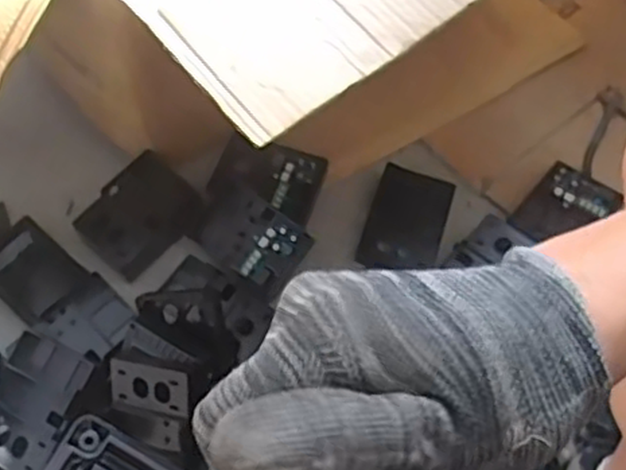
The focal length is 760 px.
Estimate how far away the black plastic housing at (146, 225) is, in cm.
89.2
